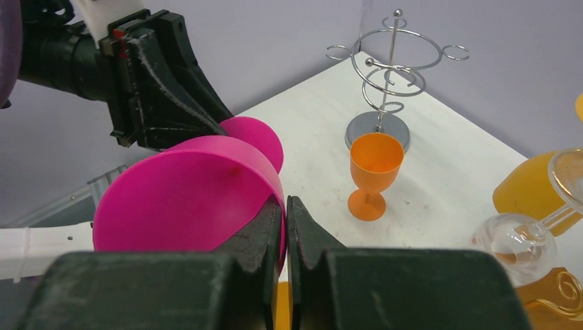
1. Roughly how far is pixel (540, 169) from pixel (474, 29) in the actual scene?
About 41 cm.
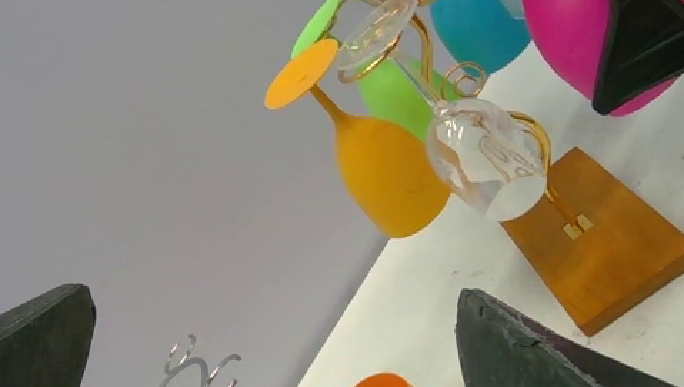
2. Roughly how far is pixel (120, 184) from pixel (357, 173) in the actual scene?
About 32 cm.
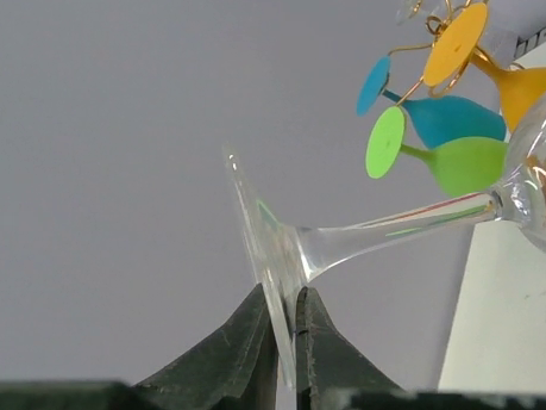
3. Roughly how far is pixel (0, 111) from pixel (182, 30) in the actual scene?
About 27 cm.
